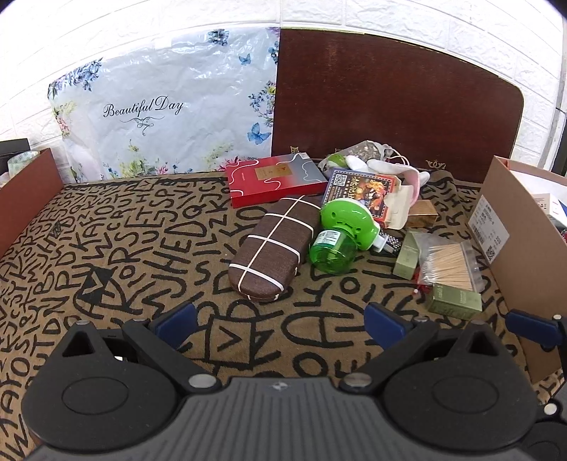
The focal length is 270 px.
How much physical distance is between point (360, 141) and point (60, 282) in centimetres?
51.1

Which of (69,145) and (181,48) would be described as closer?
(181,48)

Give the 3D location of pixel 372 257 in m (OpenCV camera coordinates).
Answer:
(0.110, 0.021, 0.297)

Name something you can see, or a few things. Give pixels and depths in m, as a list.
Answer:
- tan table cloth (141, 220): 0.348 m
- floral plastic bag (160, 106): 0.381 m

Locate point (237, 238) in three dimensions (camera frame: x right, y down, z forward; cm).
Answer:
(-5.0, -0.2, 32.0)

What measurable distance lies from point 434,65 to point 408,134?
139mm

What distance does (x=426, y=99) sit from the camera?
34.8 centimetres

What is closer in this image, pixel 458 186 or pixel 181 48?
pixel 181 48

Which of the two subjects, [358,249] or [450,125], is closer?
[358,249]

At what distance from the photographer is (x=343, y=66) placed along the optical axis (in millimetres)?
332

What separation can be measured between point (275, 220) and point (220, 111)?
0.230 m

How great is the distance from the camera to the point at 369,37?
0.969 ft

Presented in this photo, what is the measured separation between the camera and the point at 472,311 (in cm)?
21.0

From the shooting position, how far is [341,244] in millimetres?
256

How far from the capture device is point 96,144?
0.423 m

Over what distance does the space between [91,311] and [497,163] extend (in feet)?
1.713

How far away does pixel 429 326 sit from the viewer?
0.085m

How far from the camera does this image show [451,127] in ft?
1.221
